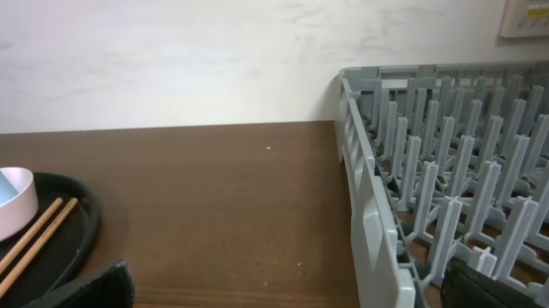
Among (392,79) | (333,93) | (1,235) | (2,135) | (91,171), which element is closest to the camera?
(1,235)

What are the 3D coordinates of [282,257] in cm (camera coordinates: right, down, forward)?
(0.8, 10.4, 32.0)

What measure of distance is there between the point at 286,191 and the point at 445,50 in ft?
1.229

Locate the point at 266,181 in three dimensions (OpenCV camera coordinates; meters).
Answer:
(-0.011, 0.038, 0.444)

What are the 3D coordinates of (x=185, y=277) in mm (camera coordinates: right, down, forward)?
(-85, 119, 307)

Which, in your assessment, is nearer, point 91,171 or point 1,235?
point 1,235

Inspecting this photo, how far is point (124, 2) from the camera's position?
0.539 meters

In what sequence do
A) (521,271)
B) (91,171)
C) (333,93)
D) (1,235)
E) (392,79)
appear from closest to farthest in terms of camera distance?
(521,271) → (1,235) → (91,171) → (392,79) → (333,93)

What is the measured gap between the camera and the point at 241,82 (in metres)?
0.588

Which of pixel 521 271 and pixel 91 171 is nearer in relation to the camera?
pixel 521 271

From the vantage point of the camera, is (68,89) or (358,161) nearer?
(358,161)

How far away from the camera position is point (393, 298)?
0.176 meters

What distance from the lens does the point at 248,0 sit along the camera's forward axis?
0.524 meters

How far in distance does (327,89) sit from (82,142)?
0.468 metres

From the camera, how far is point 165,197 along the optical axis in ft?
1.402

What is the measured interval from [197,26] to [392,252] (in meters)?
0.496

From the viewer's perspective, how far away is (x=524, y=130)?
0.484 m

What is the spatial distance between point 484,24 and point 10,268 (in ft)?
2.365

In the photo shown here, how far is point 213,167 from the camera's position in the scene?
1.603 feet

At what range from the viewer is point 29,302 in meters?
0.294

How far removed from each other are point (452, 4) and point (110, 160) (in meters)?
0.610

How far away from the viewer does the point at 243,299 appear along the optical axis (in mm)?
280

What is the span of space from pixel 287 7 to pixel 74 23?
0.367 m
